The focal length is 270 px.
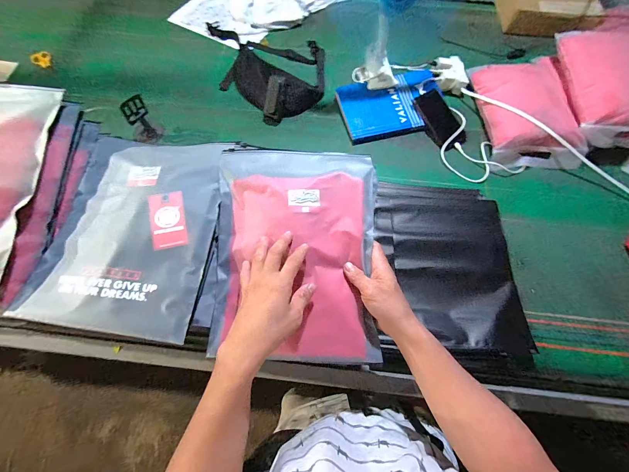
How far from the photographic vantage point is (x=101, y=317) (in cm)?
37.0

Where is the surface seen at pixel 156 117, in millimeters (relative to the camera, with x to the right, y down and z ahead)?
(-425, -321, 741)

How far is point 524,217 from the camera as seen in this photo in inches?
26.98

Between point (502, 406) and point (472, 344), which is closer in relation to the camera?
point (502, 406)

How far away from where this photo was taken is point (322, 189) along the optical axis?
44.2cm

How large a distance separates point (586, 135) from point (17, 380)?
2.430m

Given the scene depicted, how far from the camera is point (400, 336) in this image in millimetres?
382

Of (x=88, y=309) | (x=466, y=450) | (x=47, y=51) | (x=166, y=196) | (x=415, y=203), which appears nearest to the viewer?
(x=466, y=450)

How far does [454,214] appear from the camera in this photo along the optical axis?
65.6 cm

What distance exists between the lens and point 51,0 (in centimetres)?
92.4

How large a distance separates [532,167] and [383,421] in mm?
706

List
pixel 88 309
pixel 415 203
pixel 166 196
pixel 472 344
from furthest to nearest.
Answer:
pixel 415 203
pixel 472 344
pixel 166 196
pixel 88 309

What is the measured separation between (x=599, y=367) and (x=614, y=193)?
16.58 inches

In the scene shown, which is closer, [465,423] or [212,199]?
[465,423]

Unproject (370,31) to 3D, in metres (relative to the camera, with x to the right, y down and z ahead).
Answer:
(0.174, -0.641, 0.862)

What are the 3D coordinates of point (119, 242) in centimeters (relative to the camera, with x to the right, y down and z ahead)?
(-28.7, 1.0, 40.4)

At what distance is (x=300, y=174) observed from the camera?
451 millimetres

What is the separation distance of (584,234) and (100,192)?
39.97 inches

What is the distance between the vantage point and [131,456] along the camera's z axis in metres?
1.235

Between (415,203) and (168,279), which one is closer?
(168,279)

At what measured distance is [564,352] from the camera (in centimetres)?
56.2

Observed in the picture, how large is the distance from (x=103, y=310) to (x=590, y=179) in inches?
41.43

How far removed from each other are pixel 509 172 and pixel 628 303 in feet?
1.219
